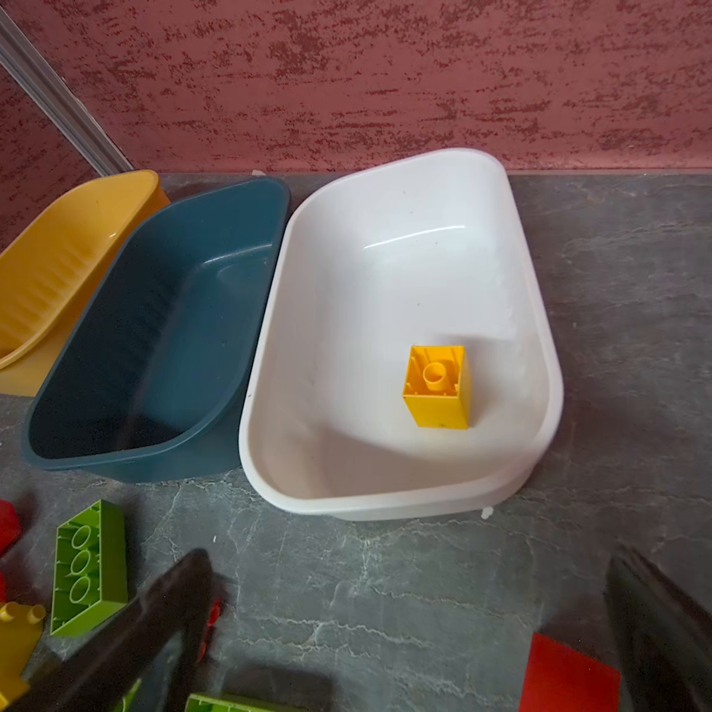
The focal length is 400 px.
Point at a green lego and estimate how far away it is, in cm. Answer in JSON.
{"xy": [91, 594], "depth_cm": 23.4}
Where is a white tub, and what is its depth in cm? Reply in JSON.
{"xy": [404, 265], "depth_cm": 33.8}
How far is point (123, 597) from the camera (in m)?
0.241
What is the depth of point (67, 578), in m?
0.247
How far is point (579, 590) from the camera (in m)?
0.190
